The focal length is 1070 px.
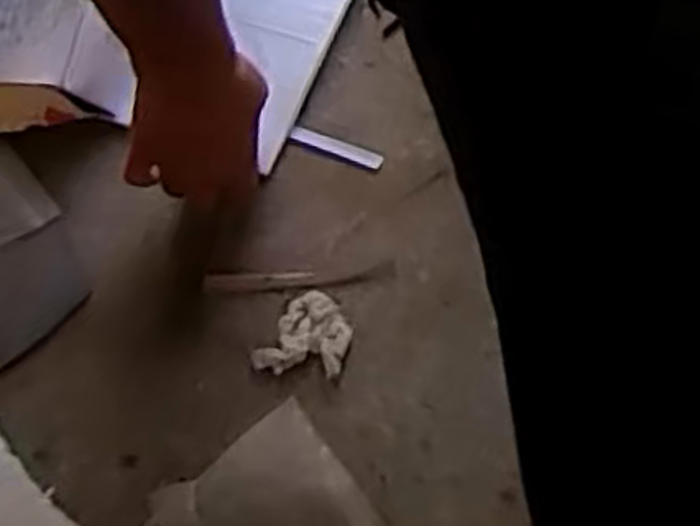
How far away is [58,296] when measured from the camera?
2.465ft

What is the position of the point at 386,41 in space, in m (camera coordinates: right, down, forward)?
(0.029, -0.171, 0.819)

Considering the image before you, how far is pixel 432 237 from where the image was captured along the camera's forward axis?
74.0 centimetres

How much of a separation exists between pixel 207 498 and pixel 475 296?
215 millimetres

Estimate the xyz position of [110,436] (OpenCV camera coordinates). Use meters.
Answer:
(-0.151, 0.110, 0.706)

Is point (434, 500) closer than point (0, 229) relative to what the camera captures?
Yes

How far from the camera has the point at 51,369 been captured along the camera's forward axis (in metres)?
0.732

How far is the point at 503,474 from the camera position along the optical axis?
666 mm

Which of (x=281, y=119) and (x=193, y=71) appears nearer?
(x=193, y=71)

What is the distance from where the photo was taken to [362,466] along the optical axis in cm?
68.5

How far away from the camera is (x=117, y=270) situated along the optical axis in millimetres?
757

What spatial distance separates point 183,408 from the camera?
71.1 centimetres

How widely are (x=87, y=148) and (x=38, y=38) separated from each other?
83 millimetres

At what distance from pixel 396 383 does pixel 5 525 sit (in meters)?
0.253

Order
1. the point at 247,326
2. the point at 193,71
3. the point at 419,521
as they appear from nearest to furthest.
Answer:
the point at 193,71, the point at 419,521, the point at 247,326

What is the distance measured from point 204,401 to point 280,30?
28.3 centimetres

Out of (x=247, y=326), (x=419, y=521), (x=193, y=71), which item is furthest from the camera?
(x=247, y=326)

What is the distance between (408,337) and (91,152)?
10.44 inches

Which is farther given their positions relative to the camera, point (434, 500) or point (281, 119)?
point (281, 119)

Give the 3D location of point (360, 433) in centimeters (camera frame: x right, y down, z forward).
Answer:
(0.8, 10.9, 69.4)

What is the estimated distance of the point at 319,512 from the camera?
0.661 meters

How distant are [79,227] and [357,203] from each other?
7.63 inches

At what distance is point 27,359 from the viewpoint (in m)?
0.734
